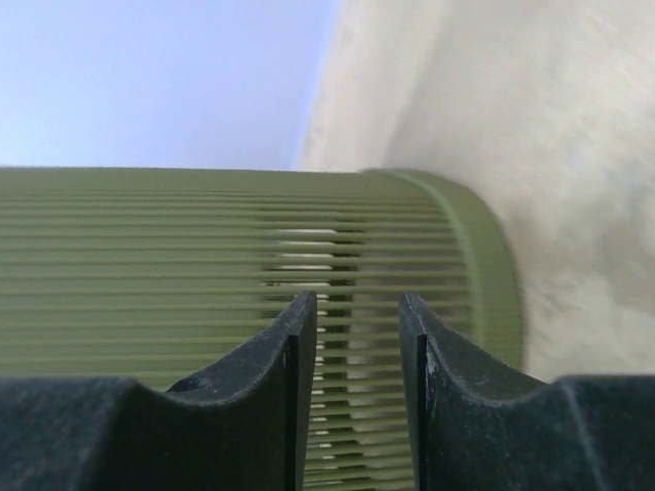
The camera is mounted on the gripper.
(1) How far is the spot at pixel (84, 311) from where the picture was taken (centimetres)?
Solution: 15.2cm
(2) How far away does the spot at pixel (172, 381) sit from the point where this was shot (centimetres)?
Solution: 14.8cm
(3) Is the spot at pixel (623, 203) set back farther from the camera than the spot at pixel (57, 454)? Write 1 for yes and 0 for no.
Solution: 1
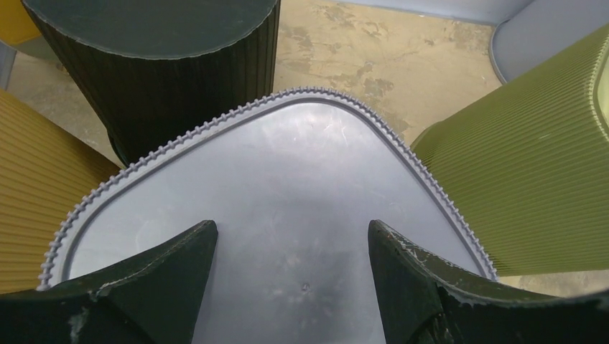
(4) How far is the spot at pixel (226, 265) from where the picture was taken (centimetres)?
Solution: 15.0cm
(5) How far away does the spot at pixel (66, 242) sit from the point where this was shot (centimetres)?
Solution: 13.6cm
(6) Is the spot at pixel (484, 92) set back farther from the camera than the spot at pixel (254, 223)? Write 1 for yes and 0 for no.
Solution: 1
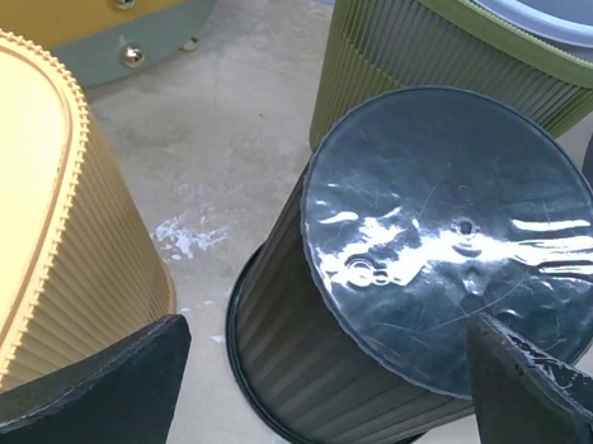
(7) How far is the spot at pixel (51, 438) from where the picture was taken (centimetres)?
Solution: 8.1cm
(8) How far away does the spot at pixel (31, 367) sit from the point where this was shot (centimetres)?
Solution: 22.7cm
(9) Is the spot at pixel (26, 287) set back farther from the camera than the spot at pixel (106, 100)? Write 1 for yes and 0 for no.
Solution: 0
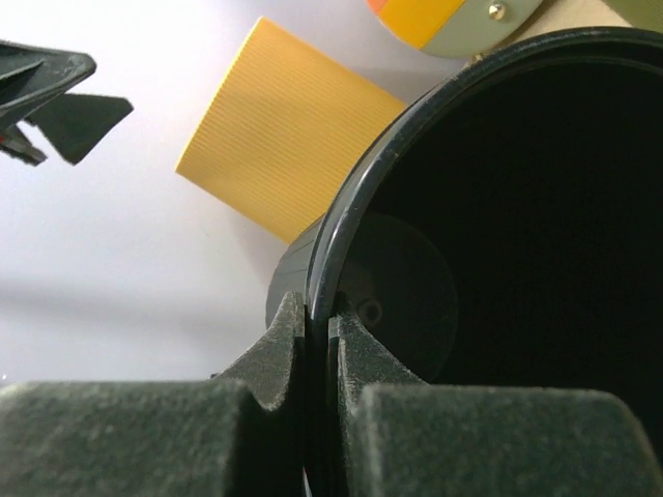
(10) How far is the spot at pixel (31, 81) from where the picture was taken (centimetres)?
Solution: 31.3cm
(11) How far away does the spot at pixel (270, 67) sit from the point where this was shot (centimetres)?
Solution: 49.5cm
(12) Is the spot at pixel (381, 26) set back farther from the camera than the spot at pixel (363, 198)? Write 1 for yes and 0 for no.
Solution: 1
